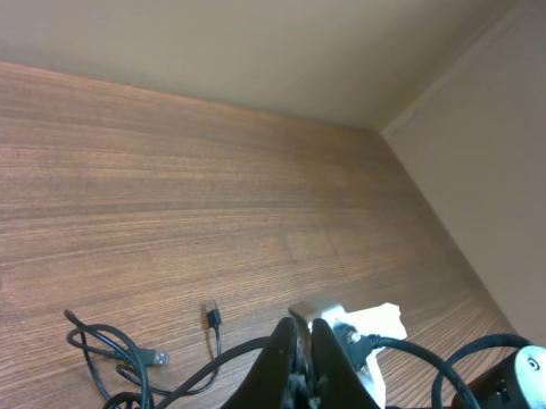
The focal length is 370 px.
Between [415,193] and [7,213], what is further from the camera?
[415,193]

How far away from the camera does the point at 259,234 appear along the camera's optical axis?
0.545 meters

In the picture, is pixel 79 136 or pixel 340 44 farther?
pixel 340 44

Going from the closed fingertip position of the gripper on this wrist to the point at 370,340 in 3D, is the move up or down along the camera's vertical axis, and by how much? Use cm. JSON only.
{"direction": "down", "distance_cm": 4.4}

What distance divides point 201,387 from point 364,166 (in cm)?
63.9

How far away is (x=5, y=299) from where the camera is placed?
0.332 meters

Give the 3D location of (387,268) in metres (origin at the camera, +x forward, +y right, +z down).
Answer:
(0.676, 0.215, 0.121)

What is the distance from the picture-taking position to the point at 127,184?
0.471 m

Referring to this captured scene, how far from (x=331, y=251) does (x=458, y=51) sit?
64.9cm

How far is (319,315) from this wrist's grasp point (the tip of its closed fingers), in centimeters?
11.5

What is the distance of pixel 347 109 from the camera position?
901 mm

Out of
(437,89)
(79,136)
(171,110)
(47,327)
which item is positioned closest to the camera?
(47,327)

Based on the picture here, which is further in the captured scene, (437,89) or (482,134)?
(437,89)

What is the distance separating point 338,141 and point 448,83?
1.155 feet

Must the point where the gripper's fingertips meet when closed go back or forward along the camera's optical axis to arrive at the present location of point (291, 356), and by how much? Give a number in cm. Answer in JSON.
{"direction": "back", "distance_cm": 2.3}

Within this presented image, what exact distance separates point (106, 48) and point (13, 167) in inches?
8.67

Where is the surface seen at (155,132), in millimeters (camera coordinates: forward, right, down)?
(549, -168, -104)

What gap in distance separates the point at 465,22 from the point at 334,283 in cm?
67.8

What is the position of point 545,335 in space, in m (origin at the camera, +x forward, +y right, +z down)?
(0.790, 0.630, 0.305)

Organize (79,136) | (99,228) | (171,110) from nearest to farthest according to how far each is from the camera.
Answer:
(99,228) → (79,136) → (171,110)

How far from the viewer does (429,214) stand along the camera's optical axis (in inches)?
36.56

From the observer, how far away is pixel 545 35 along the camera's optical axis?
765mm

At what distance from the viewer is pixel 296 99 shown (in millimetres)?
791

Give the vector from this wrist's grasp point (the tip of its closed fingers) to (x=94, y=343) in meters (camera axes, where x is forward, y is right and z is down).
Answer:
(0.252, -0.168, 0.092)

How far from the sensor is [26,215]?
384 mm

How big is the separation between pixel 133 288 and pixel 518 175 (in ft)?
2.795

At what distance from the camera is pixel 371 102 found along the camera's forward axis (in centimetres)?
91.8
